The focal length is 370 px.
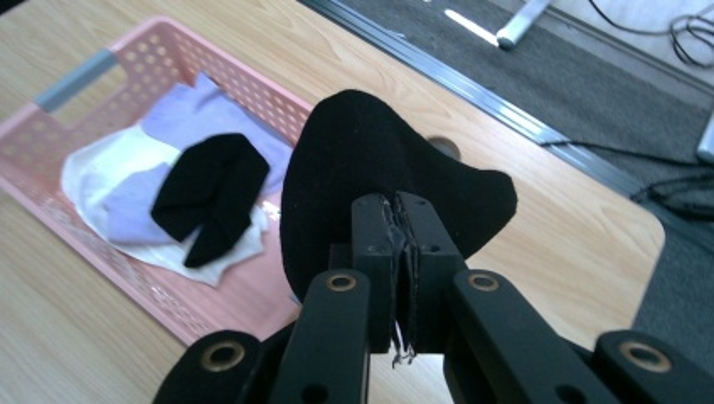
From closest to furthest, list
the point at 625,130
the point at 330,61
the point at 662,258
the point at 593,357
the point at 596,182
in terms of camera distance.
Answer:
the point at 593,357, the point at 596,182, the point at 330,61, the point at 662,258, the point at 625,130

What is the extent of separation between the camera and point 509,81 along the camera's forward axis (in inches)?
48.59

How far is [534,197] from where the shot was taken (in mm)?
399

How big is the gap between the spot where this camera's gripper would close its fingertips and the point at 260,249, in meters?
0.267

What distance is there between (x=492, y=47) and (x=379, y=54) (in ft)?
3.281

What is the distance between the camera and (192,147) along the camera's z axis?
1.253ft

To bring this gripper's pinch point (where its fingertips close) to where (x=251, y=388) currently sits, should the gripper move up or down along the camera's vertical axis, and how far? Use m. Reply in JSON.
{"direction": "down", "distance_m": 0.020}

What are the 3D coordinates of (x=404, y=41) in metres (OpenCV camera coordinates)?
(0.170, -0.561, 1.277)

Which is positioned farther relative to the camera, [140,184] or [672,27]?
[672,27]

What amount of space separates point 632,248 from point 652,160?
102.6 centimetres

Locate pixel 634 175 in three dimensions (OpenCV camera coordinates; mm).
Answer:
(865, -80, 1132)

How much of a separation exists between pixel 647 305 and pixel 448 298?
1.249 meters

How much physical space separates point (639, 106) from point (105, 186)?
151.5 centimetres

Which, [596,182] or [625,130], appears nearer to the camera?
[596,182]

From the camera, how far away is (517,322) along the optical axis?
0.060 meters

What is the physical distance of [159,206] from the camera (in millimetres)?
338

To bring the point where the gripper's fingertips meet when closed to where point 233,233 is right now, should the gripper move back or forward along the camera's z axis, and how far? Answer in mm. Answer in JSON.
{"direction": "forward", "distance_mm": 230}

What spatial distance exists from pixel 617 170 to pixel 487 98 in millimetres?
459

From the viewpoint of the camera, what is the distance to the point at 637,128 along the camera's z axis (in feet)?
3.926

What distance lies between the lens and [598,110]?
3.975 feet

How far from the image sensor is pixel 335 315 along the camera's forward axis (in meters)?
0.062

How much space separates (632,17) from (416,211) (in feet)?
5.773

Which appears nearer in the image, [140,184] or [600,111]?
[140,184]

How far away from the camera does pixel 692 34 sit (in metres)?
1.340

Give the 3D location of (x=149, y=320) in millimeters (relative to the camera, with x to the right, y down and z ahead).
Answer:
(-190, 109, 333)

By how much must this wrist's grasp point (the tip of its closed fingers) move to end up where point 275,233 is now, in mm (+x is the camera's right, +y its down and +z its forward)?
(-90, 25, 254)

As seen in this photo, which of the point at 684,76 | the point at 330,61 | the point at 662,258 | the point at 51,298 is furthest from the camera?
the point at 684,76
